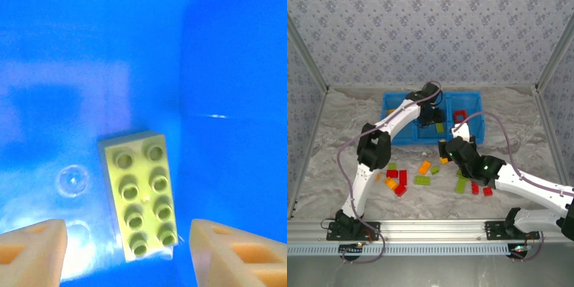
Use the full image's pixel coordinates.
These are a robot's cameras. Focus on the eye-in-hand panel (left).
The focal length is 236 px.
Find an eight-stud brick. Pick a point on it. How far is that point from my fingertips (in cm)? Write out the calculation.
Where the fingertips would meet: pixel (128, 232), depth ≈ 9.3 cm
Eight-stud brick: pixel (140, 194), depth ≈ 11.9 cm
Forward = object depth − fingertip depth = 11.9 − 9.3 = 2.6 cm
Right of the fingertips ≈ 0.6 cm
Down from the fingertips ≈ -1.0 cm
Straight-line distance = √(forward² + right² + down²) = √(2.6² + 0.6² + (-1.0)²) = 2.8 cm
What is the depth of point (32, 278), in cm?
6.3
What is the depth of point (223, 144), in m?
0.105
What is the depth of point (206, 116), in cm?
11.6
